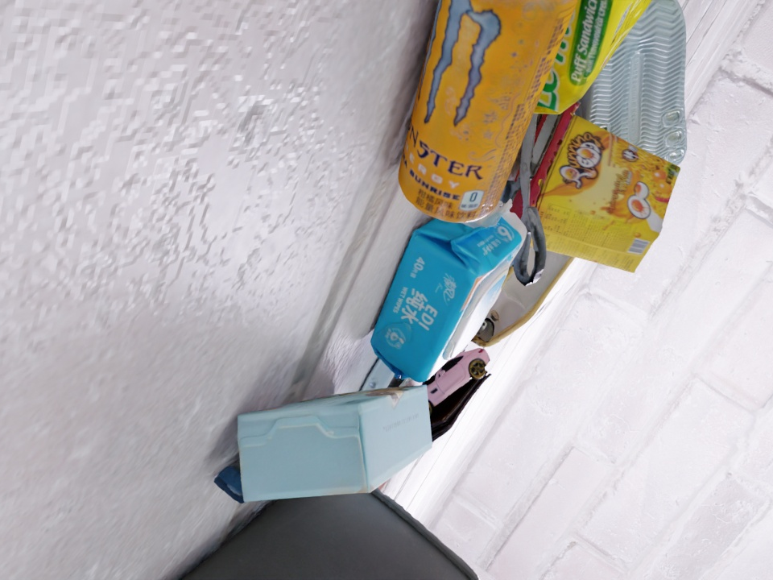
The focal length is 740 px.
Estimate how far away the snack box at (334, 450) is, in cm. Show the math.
Edge pixels: (238, 454), (431, 435)
Physical span ≈ 12.6 cm
Span in pixels = √((431 - 238)² + (454 - 435)²) = 194 px
Depth = focal length · physical span / span in pixels = 740 · 12.6 / 194 = 48.1 cm
